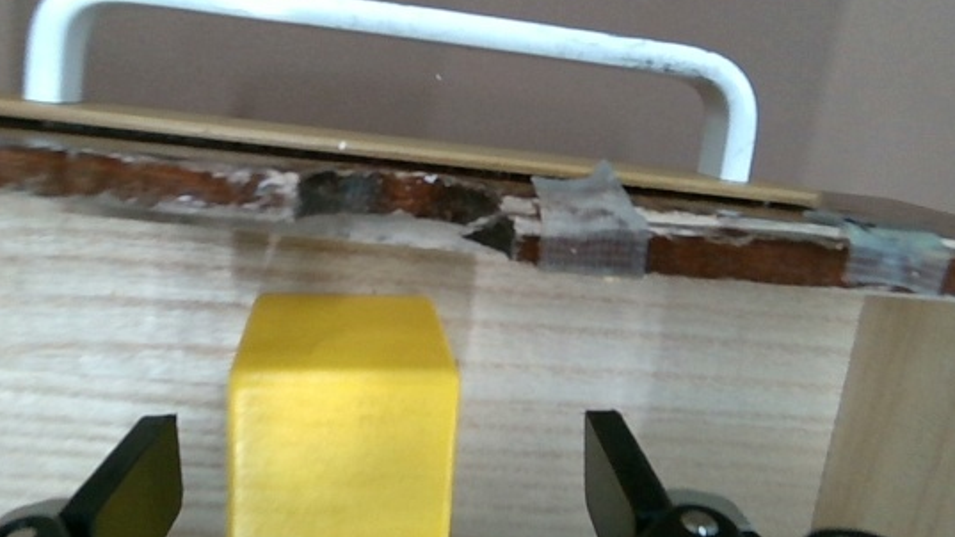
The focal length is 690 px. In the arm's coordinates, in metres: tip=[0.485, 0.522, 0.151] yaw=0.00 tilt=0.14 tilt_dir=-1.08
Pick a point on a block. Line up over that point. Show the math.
Block: pixel (342, 454)
Going straight down, the gripper lands at: (382, 425)
Gap right in the image ≈ -0.008 m
Gap up in the image ≈ 0.010 m (as if seen from straight overhead; perspective puts the point's pixel below the landing spot)
Image right, in the arm's axes = (cos(yaw), sin(yaw)) = (cos(0.00), sin(0.00)) = (1.000, 0.000)
Image up, in the arm's axes = (-sin(yaw), cos(yaw)) = (0.000, 1.000)
Move = gap right × image right + gap up × image up = -0.008 × (1.000, 0.000) + 0.010 × (0.000, 1.000) = (-0.008, 0.010) m
Goal = tip + move = (0.485, 0.522) + (-0.008, 0.010) = (0.477, 0.532) m
Length of the move = √((-0.008)² + 0.010²) = 0.013 m
Lined up before the move (within 0.02 m)? 0.013 < 0.02, so yes
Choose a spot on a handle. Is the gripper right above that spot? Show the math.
Handle: pixel (388, 22)
Going straight down, the gripper lands at: (382, 425)
Gap right in the image ≈ 0.005 m
Gap up in the image ≈ 0.094 m
Image right, in the arm's axes = (cos(yaw), sin(yaw)) = (cos(0.00), sin(0.00)) = (1.000, 0.000)
Image up, in the arm's axes = (-sin(yaw), cos(yaw)) = (0.000, 1.000)
Move = gap right × image right + gap up × image up = 0.005 × (1.000, 0.000) + 0.094 × (0.000, 1.000) = (0.005, 0.094) m
Goal = tip + move = (0.485, 0.522) + (0.005, 0.094) = (0.490, 0.616) m
Length of the move = √(0.005² + 0.094²) = 0.094 m
Lined up (within 0.02 m)? 0.094 ≥ 0.02, so no
